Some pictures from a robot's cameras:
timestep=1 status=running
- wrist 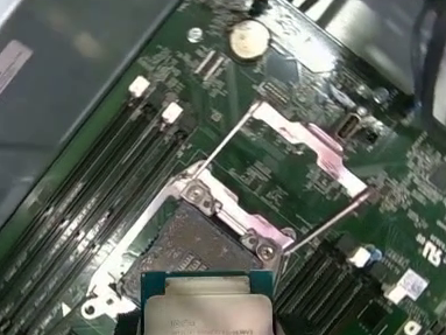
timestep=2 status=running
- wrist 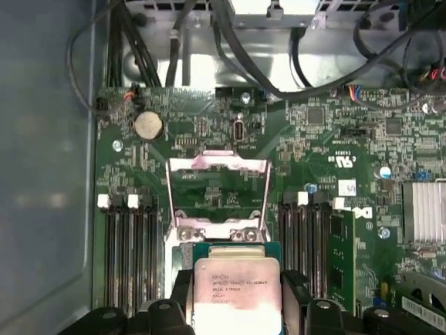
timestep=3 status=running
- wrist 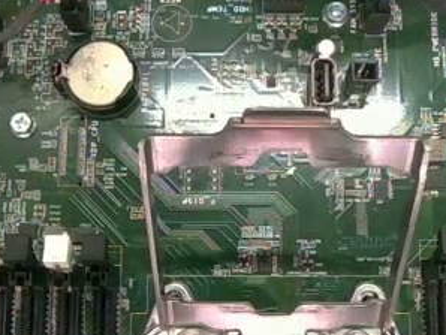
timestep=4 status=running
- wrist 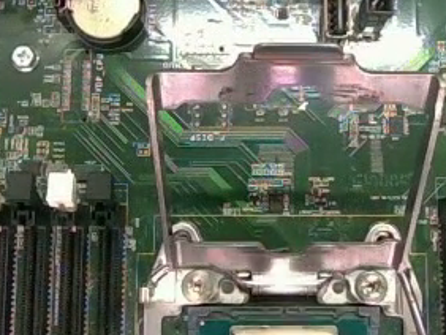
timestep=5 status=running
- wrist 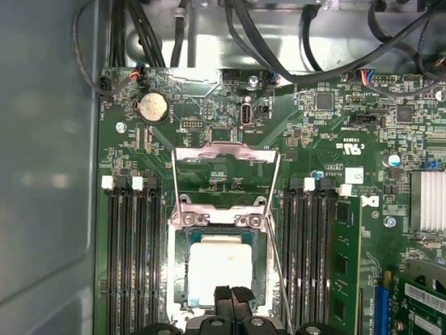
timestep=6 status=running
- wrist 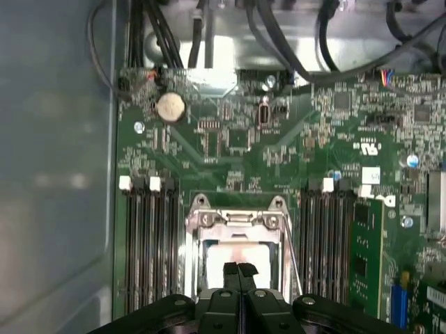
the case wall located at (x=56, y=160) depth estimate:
135 millimetres
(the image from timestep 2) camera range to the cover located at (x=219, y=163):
223 millimetres
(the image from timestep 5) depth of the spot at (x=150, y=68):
233 millimetres
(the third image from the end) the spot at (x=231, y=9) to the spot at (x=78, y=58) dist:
47 millimetres
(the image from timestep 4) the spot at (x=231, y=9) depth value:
184 millimetres
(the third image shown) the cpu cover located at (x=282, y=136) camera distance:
176 millimetres
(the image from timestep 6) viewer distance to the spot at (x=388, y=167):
197 millimetres
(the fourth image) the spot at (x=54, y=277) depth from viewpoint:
173 millimetres
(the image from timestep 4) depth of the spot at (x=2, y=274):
173 millimetres
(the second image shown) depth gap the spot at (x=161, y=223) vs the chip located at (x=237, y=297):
69 millimetres
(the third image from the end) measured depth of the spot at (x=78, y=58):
184 millimetres
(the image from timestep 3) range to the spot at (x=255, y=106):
181 millimetres
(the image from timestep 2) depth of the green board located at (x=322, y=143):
226 millimetres
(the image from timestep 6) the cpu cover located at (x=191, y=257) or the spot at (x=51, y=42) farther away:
the cpu cover located at (x=191, y=257)
